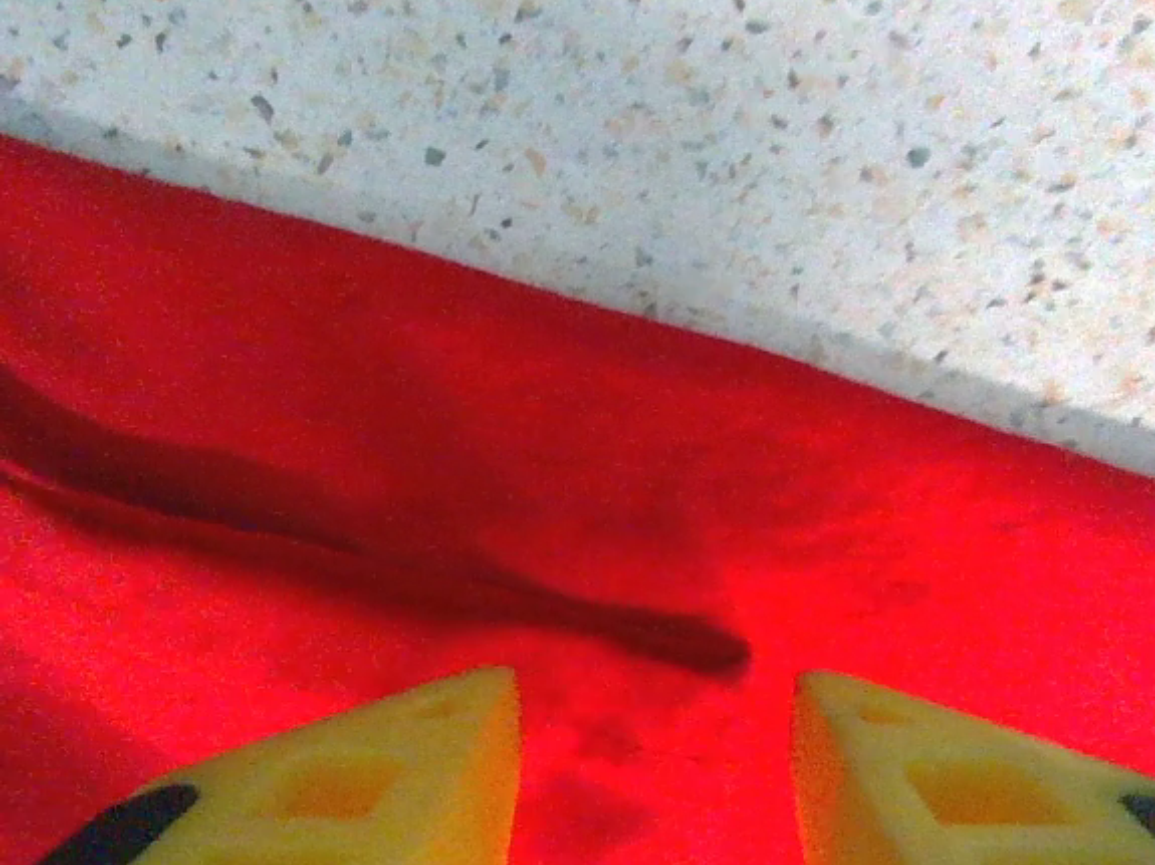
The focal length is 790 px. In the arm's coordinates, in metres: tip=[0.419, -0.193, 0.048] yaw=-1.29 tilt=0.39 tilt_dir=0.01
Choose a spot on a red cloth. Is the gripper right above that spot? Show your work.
Red cloth: pixel (471, 468)
Going straight down, the gripper lands at: (634, 629)
Gap right in the picture ≈ -0.024 m
Gap up in the picture ≈ 0.026 m
Picture right, in the arm's axes = (cos(yaw), sin(yaw)) = (cos(-1.29), sin(-1.29)) = (0.277, -0.961)
Picture up, in the arm's axes = (-sin(yaw), cos(yaw)) = (0.961, 0.277)
Move = gap right · picture right + gap up · picture up = -0.024 · (0.277, -0.961) + 0.026 · (0.961, 0.277) = (0.018, 0.030) m
New position = tip + move = (0.419, -0.193) + (0.018, 0.030) = (0.437, -0.163) m
Length of the move = √(0.018² + 0.030²) = 0.035 m
Lined up (within 0.02 m)? 0.035 ≥ 0.02, so no
